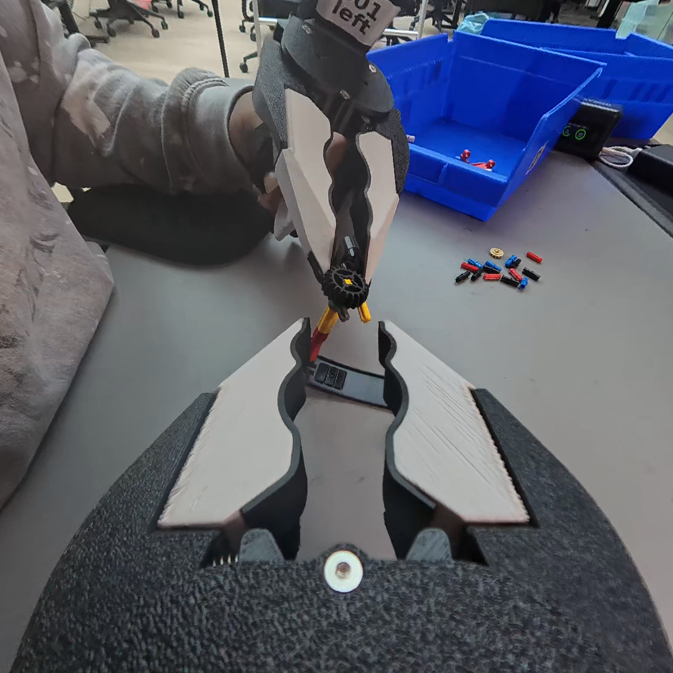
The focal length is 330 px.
Need depth of the surface at (x=490, y=271) from the camera. Measure in cm.
Answer: approximately 30.9 cm
Can you measure the bench near (x=509, y=366) to the surface at (x=649, y=5) (cm)?
Answer: approximately 629.5 cm
the depth at the small gear assembly near (x=344, y=289) (cm)?
Answer: approximately 14.2 cm
How far away from the viewer does the bench near (x=509, y=366) sit (cm)?
Answer: approximately 24.0 cm
How far away does the surface at (x=563, y=77) sit from the point where this was shot (cm)?
Answer: approximately 45.9 cm
